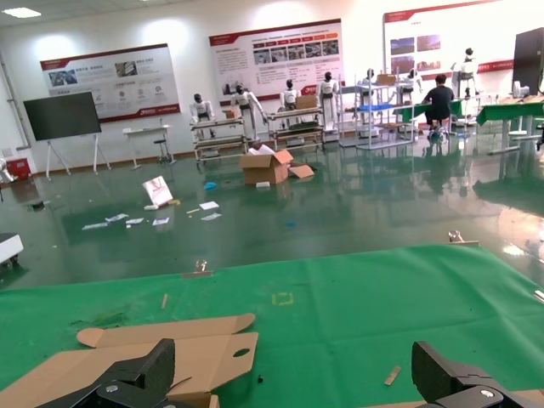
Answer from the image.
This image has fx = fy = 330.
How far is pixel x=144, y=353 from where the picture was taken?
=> 509 mm.
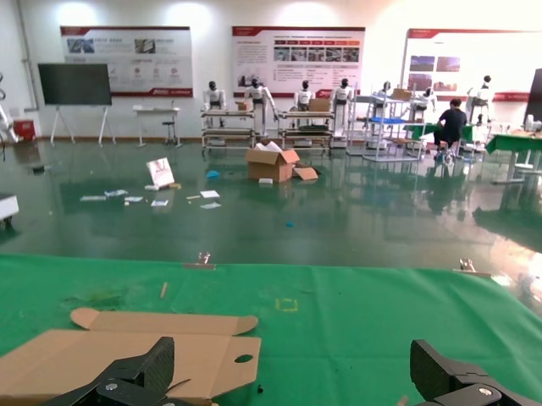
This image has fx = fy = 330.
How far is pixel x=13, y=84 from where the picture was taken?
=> 4639 mm.
